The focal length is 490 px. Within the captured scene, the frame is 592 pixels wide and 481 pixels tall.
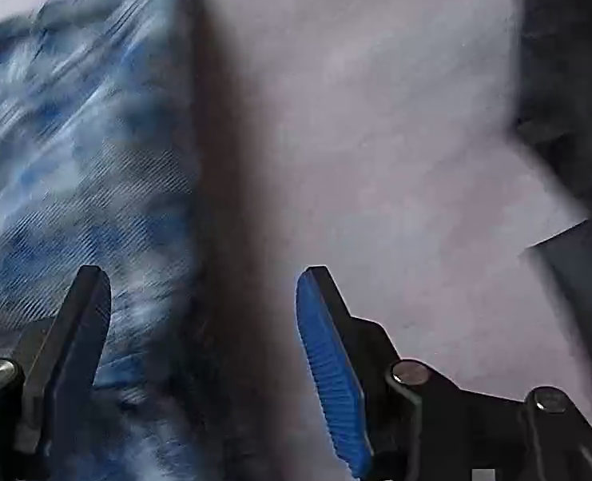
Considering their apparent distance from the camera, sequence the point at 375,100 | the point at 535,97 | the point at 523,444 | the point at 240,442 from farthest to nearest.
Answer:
the point at 375,100 → the point at 535,97 → the point at 240,442 → the point at 523,444

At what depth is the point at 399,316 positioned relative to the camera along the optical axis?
0.159 meters

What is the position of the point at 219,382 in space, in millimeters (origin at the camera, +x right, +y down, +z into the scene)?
(-24, 48, 159)

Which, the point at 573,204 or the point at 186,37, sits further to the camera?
the point at 186,37

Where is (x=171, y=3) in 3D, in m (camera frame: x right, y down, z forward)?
(-0.063, -0.124, 0.231)

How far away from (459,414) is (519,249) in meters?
0.097

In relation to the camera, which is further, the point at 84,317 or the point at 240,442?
the point at 240,442

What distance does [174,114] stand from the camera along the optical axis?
18.6 centimetres

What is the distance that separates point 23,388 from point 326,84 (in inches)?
6.98

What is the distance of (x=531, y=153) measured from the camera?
0.173 metres

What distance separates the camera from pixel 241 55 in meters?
0.227

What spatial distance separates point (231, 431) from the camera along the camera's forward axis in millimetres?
151

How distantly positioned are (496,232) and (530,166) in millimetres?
31

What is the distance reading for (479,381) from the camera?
5.62 inches

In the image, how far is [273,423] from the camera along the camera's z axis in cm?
15.1

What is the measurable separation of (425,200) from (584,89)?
70mm

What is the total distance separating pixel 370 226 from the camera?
17.6 cm

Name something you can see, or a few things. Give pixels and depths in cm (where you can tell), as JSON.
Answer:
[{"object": "sheet", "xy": [365, 61], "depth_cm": 21.0}, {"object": "shirt", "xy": [13, 172]}]
